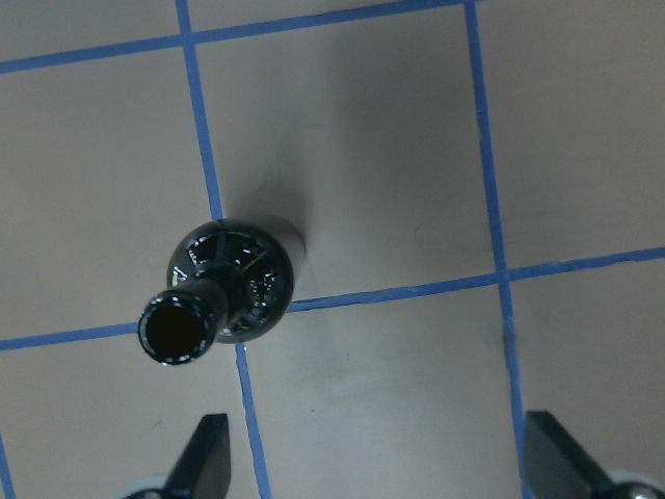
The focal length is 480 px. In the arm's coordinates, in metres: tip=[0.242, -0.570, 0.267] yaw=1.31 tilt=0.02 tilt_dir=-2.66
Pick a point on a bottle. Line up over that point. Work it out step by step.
Bottle: pixel (232, 267)
Where the gripper would land: (353, 287)
Offset right in the image ≈ -0.066 m
Offset up in the image ≈ 0.041 m
Image right, in the arm's axes = (cos(yaw), sin(yaw)) = (cos(1.31), sin(1.31)) = (0.258, 0.966)
Image up, in the arm's axes = (-sin(yaw), cos(yaw)) = (-0.966, 0.258)
Move = offset right * image right + offset up * image up = -0.066 * (0.258, 0.966) + 0.041 * (-0.966, 0.258) = (-0.057, -0.053) m
Target = tip + move = (0.242, -0.570) + (-0.057, -0.053) = (0.185, -0.623) m
Distance to move = sqrt((-0.057)^2 + (-0.053)^2) = 0.078 m
Lined up already (within 0.02 m)? 0.078 >= 0.02, so no
